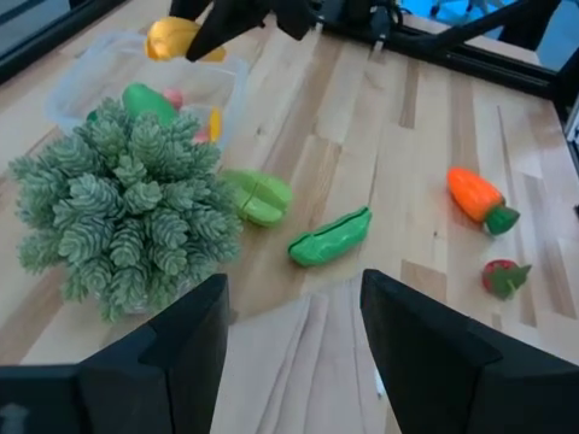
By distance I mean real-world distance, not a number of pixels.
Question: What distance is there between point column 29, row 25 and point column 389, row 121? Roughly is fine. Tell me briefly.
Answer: That's roughly 228 centimetres.

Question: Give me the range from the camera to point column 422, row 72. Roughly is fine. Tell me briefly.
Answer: Around 67 centimetres.

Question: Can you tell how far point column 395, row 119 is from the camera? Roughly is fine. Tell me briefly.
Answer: I'd say 56 centimetres.

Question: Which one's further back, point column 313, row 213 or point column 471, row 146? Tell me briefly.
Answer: Probably point column 471, row 146.

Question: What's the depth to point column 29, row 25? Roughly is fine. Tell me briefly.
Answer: That's 198 centimetres.

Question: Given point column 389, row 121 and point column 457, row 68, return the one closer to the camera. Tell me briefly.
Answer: Point column 389, row 121 is in front.

